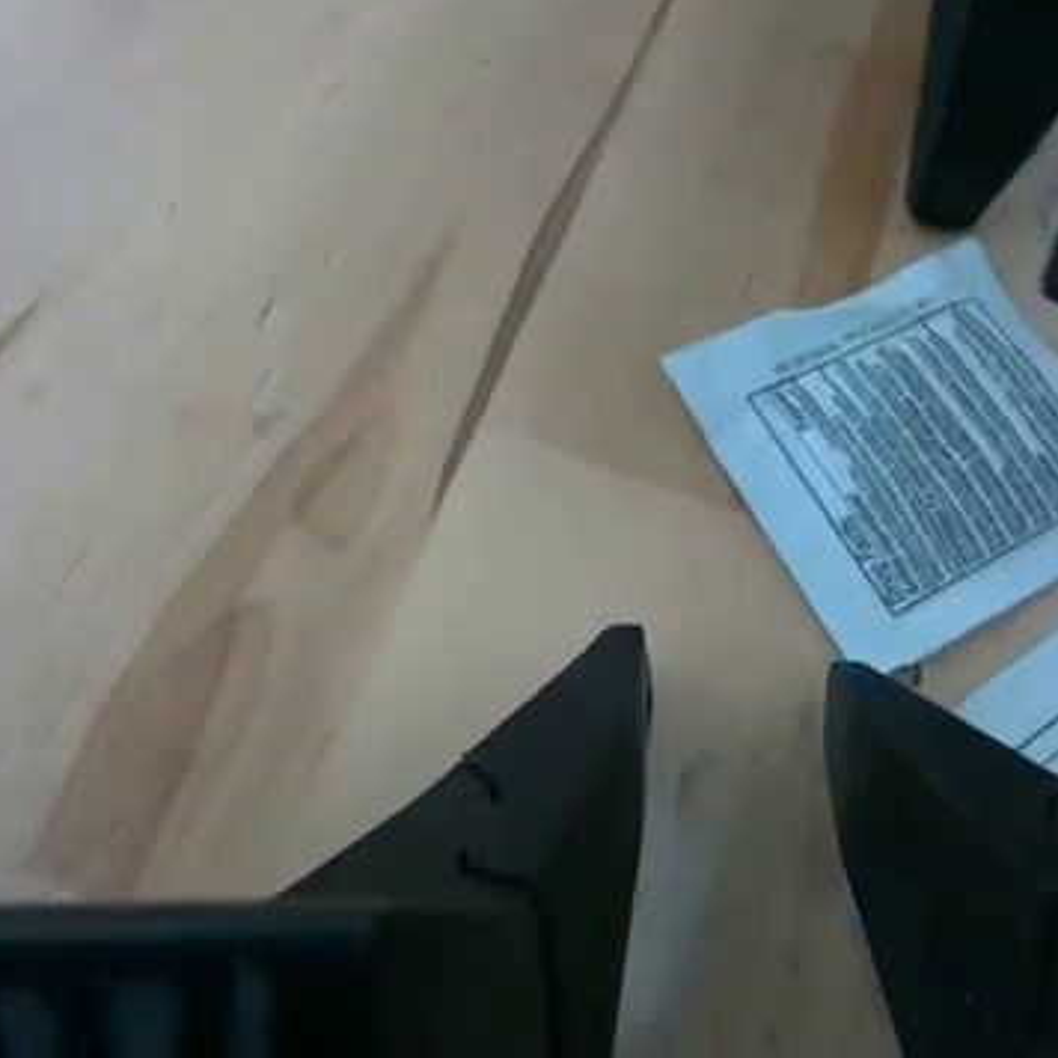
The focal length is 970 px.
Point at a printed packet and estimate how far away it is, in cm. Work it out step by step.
Position in the image: (916, 450)
Edge pixels: (838, 300), (1024, 598)
Span in the image = sqrt((1024 - 838)^2 + (598 - 300)^2) = 351 px
Real span ≈ 4.8 cm
Distance from the camera = focal length * real span / span in the image = 970 * 4.8 / 351 = 13.3 cm
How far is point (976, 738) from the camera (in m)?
0.084
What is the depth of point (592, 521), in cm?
12.2
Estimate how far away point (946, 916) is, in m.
0.075
